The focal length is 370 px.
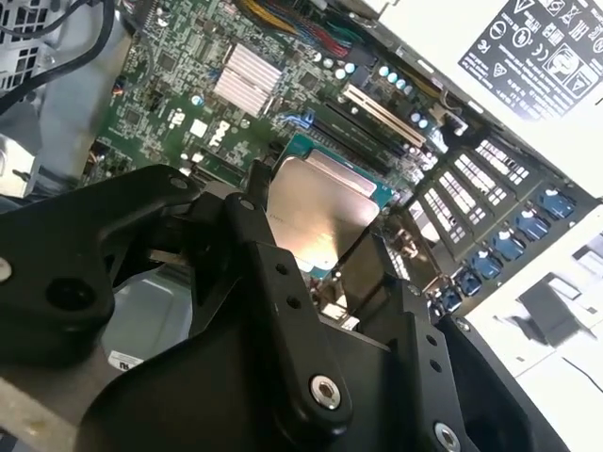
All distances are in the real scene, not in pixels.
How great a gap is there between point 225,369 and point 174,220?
0.160 ft

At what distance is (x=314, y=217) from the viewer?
145 mm

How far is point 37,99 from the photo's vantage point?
1.098 feet

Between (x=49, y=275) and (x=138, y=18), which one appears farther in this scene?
(x=138, y=18)

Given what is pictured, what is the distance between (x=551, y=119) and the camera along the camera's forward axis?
0.19m

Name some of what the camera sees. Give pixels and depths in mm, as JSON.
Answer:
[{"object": "cpu", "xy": [320, 212], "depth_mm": 144}]

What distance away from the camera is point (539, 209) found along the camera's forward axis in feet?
0.83

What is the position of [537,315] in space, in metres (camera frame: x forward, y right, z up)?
(0.354, 0.227, -0.087)

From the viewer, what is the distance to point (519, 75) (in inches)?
6.92

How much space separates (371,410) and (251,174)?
3.59 inches

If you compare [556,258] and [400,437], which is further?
[556,258]

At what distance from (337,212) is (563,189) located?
189 millimetres

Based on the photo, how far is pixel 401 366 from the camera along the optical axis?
0.08 meters

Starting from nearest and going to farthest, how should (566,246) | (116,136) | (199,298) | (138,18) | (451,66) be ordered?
1. (199,298)
2. (451,66)
3. (566,246)
4. (138,18)
5. (116,136)

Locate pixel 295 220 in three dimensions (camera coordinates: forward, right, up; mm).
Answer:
(146, -2, 2)

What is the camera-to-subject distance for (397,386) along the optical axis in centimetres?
8.1

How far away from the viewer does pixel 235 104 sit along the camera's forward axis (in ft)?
1.04

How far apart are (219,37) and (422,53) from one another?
19.1 cm
